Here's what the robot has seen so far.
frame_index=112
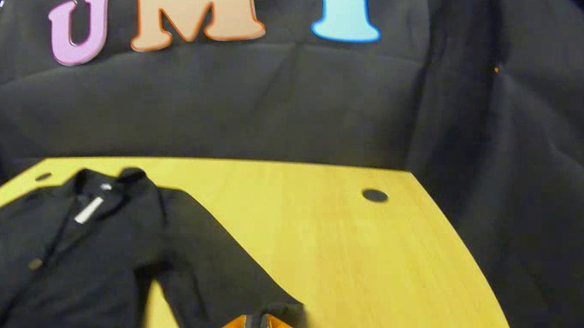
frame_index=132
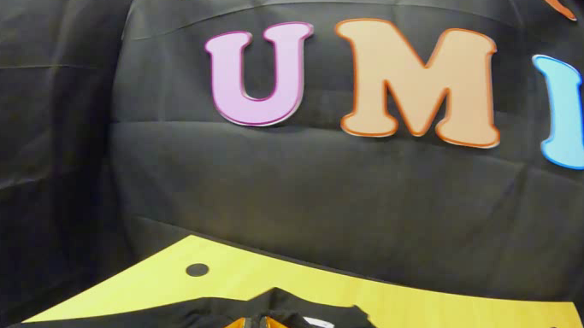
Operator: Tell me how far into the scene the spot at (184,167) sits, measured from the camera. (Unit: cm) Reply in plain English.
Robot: 82.1 cm, roughly.
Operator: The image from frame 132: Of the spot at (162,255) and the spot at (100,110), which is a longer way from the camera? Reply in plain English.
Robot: Probably the spot at (100,110).
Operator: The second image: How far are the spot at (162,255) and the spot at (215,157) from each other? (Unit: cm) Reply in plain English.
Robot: Best guess: 33.5 cm.
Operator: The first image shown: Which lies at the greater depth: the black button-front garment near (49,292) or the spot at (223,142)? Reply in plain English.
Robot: The spot at (223,142) is deeper.
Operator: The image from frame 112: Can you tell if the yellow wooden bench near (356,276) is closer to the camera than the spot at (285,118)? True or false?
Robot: true
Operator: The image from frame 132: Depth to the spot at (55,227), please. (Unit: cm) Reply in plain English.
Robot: Roughly 70.5 cm.
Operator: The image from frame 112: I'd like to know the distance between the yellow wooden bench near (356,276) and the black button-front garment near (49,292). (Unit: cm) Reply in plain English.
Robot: Looks like 41.2 cm.
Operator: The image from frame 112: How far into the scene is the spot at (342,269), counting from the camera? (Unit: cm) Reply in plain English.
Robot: I'd say 34.2 cm.
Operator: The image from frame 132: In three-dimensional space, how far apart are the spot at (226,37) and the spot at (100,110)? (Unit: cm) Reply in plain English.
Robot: Approximately 57.4 cm.
